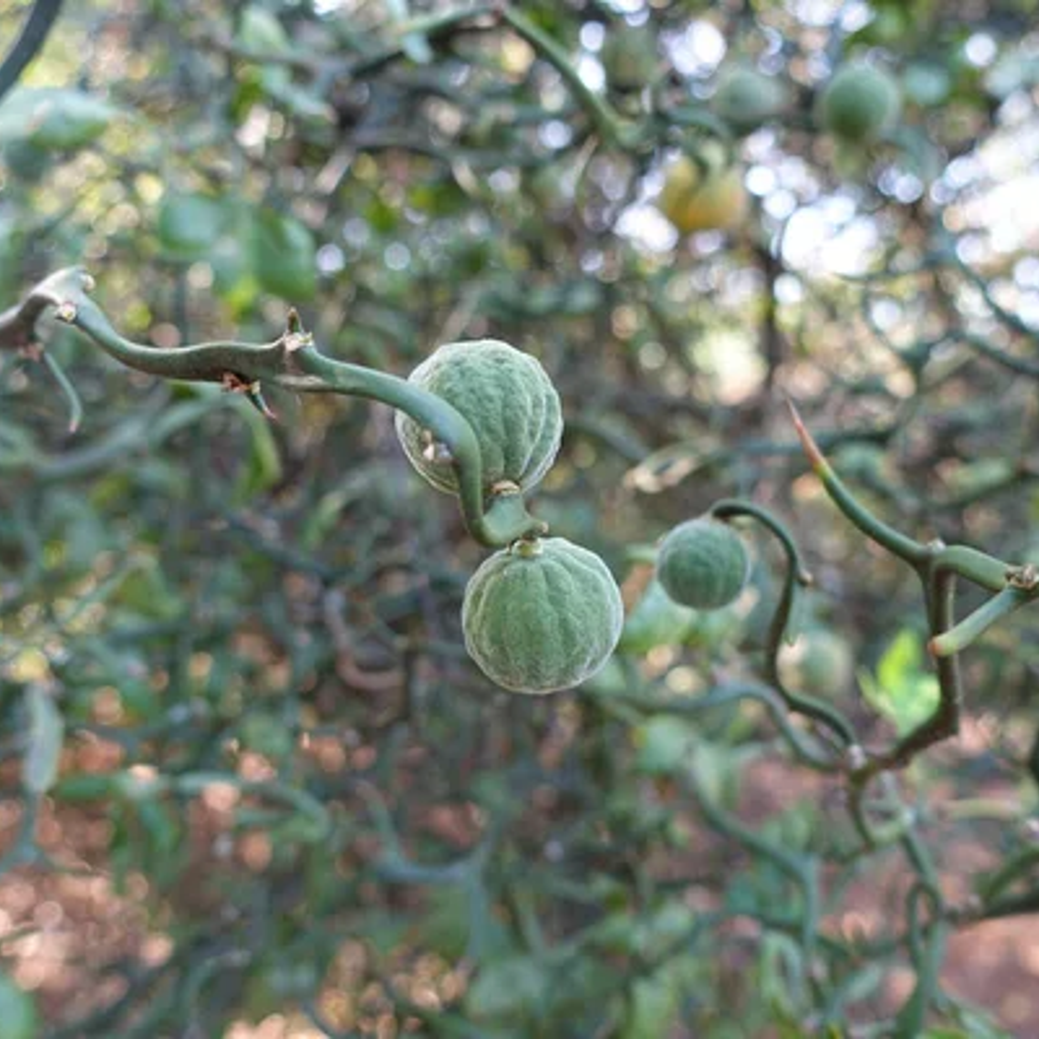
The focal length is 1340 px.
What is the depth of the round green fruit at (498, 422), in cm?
25.2
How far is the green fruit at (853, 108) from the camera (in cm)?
55.7
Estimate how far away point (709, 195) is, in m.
0.58
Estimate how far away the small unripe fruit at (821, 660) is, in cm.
59.3
